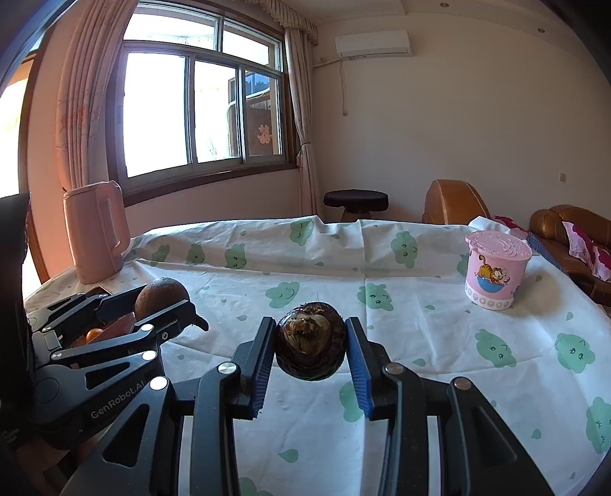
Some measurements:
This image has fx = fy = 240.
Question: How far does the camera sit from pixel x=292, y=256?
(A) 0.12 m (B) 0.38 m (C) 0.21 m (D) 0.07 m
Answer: B

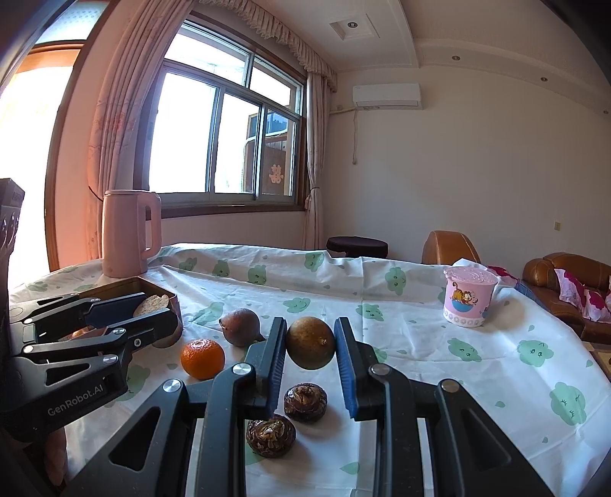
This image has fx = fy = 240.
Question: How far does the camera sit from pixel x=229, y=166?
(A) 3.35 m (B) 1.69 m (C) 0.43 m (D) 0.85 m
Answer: B

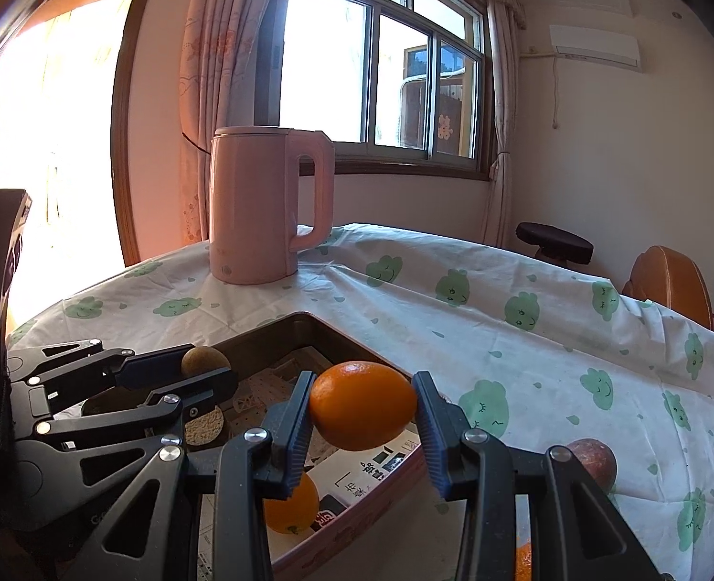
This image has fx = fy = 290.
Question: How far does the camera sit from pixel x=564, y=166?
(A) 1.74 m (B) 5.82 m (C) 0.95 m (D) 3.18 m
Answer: A

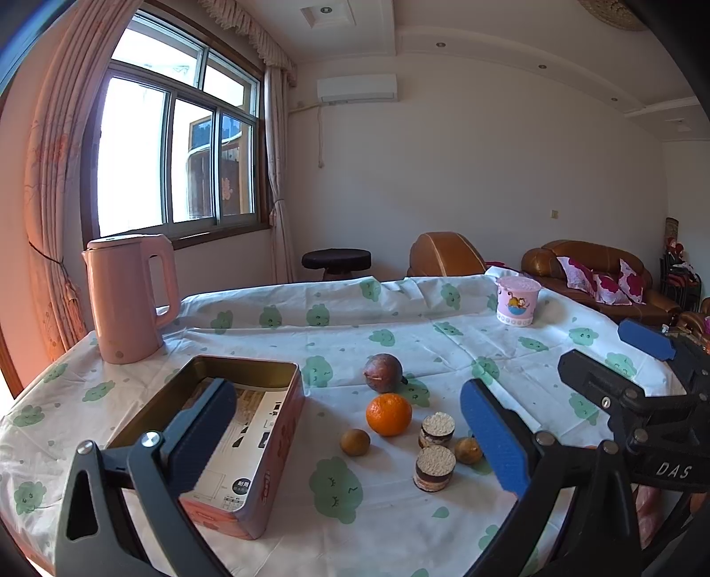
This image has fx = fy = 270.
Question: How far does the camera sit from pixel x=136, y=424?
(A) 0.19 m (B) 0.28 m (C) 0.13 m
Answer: A

